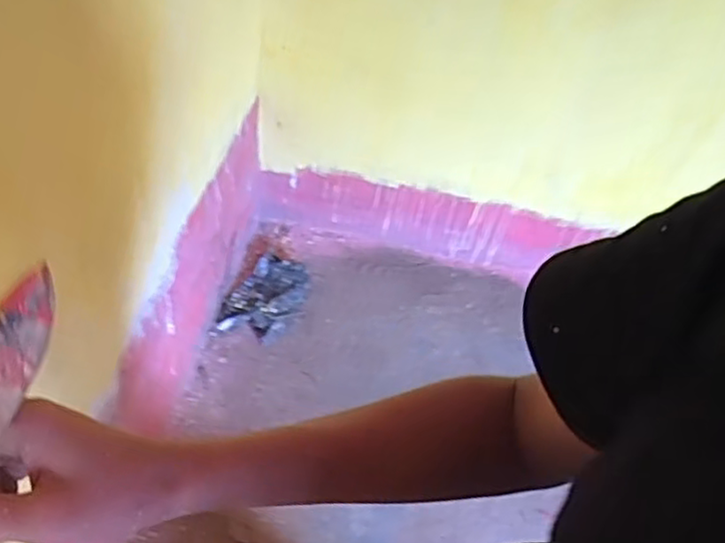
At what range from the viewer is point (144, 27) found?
1.069 meters

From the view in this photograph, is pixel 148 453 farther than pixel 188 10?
No

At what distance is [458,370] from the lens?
1.848m

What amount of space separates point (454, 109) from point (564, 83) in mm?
236

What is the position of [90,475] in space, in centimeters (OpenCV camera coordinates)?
(-12.9, 9.6, 30.7)

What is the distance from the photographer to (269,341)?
1.738 m

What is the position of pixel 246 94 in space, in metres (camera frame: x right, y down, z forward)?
(-0.282, -0.407, 1.669)

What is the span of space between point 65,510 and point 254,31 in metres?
1.328

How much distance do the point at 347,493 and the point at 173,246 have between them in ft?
3.267

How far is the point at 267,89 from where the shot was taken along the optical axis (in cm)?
167.1

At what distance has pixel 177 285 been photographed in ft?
4.585

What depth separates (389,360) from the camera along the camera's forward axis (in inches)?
70.56

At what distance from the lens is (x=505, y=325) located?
190.0 cm

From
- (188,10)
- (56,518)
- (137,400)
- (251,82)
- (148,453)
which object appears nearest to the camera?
(56,518)

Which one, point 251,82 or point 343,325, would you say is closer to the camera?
point 251,82

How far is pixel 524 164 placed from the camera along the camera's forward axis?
1834 mm

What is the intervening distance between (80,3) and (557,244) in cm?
138.8

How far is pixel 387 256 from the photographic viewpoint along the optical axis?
2049mm

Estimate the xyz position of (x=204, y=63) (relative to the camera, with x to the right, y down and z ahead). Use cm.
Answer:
(-35.3, -44.5, 154.2)

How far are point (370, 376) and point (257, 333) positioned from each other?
305 millimetres

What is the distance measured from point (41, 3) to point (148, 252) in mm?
440

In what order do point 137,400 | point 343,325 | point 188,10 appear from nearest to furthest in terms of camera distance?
point 137,400, point 188,10, point 343,325

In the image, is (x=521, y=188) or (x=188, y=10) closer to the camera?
(x=188, y=10)
